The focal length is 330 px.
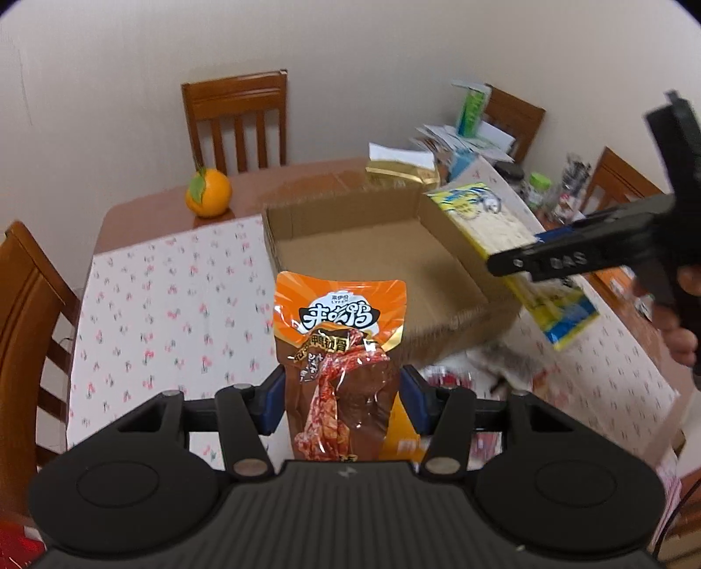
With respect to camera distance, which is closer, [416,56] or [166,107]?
[166,107]

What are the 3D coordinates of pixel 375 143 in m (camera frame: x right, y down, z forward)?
(0.132, -0.695, 1.392)

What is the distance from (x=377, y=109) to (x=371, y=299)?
136.8cm

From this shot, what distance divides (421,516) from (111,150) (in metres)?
1.382

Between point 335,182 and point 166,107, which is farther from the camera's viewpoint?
point 166,107

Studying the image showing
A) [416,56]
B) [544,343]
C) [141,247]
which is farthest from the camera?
[416,56]

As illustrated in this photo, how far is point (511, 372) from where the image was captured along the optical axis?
1.013 ft

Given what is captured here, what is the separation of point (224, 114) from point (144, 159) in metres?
0.369

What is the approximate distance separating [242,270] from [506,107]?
4.824 ft

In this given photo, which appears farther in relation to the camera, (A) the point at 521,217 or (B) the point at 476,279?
(A) the point at 521,217

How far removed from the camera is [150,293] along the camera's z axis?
0.380 meters

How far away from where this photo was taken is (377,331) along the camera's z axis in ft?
0.529

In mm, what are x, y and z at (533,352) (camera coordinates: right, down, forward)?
(235, 74, 358)

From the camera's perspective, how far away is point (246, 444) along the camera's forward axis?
6.8 centimetres

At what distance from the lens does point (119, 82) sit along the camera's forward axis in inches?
29.49

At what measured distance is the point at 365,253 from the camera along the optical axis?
44.5 centimetres

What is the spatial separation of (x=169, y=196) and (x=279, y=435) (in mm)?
509

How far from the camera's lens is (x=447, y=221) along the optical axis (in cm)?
44.4

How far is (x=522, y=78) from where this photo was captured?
3.566 ft

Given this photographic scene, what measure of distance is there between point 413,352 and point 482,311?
0.078m

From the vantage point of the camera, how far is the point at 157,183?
1.101 metres

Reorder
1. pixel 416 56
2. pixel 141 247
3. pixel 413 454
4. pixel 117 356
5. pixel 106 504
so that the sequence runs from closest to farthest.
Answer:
pixel 106 504 < pixel 413 454 < pixel 117 356 < pixel 141 247 < pixel 416 56

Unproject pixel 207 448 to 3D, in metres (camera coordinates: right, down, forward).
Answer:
(-0.128, 0.142, 0.257)
